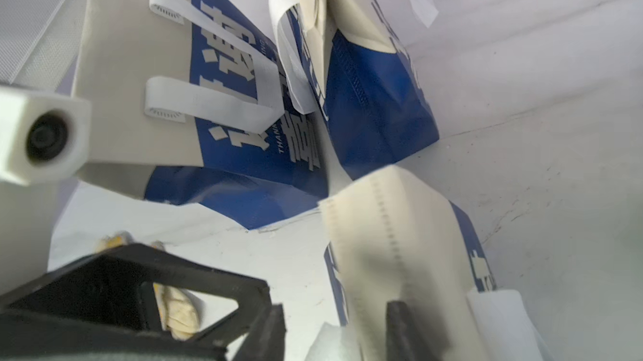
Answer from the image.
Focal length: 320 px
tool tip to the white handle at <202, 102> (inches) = 8
